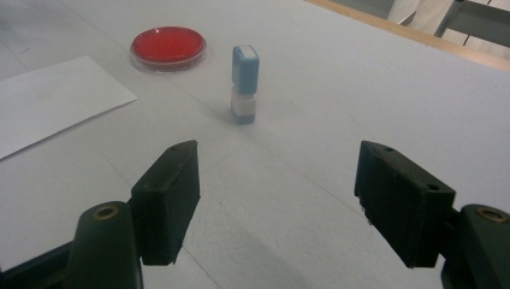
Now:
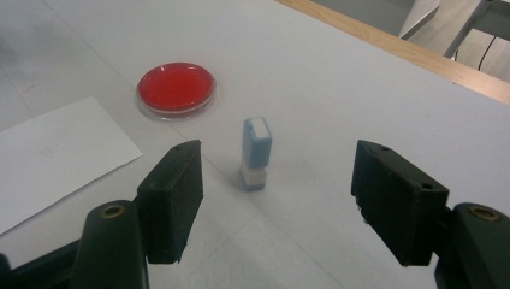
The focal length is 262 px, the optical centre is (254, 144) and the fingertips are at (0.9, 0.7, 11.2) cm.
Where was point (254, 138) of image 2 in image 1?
[242, 58]
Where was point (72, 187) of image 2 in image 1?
[70, 122]
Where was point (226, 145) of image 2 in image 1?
[217, 91]
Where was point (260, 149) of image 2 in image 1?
[248, 71]
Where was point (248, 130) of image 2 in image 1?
[236, 53]
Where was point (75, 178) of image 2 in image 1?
[72, 116]
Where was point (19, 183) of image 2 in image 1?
[18, 120]
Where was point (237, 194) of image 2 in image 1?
[229, 126]
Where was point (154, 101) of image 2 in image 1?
[147, 55]
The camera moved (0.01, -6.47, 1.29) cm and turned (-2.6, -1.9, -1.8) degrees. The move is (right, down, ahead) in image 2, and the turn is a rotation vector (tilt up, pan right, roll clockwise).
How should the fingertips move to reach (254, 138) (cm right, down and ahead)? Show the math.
Same point in image 1: (242, 58)
Lens distortion: small
Corrected for the turn = (242, 58) rotated by (2.6, 1.9, 1.8) degrees = (254, 44)
Parallax in y = 44 - 138 = -94 px
Pixels from centre = 44 - 144 = -100 px
Depth = (focal length · move down - pixels from centre · move ahead) / parallax = (262 · (-6.47) - (-100) · 1.29) / (-94) = (-1695.14 - (-129)) / (-94) = -1566.14 / (-94) = 16.7 cm
Right of the camera = (x - centre x) · depth / focal length = (254 - 254) · 16.7 / 262 = 0.0 cm
Down from the camera = (y - centre y) · depth / focal length = (138 - 144) · 16.7 / 262 = -0.4 cm
From the fingertips = (right, down, depth) - fingertips = (0.0, -0.4, 16.7) - (0.9, 0.7, 11.2) = (-0.9, -1.1, 5.5) cm
Between the fingers? no
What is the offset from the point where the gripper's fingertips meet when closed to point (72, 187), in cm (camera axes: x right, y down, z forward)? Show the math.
Same point in image 1: (70, 122)
Lens distortion: small
Corrected for the turn = (70, 122) rotated by (2.6, 1.9, 1.8) degrees = (83, 105)
Parallax in y = 105 - 187 = -82 px
Pixels from centre = 105 - 144 = -39 px
Depth = (focal length · move down - pixels from centre · move ahead) / parallax = (262 · (-6.47) - (-39) · 1.29) / (-82) = (-1695.14 - (-50.31)) / (-82) = -1644.83 / (-82) = 20.1 cm
Right of the camera = (x - centre x) · depth / focal length = (72 - 254) · 20.1 / 262 = -14.0 cm
Down from the camera = (y - centre y) · depth / focal length = (187 - 144) · 20.1 / 262 = 3.3 cm
From the fingertips = (right, down, depth) - fingertips = (-14.0, 3.3, 20.1) - (0.9, 0.7, 11.2) = (-14.9, 2.6, 8.9) cm
Between the fingers? no
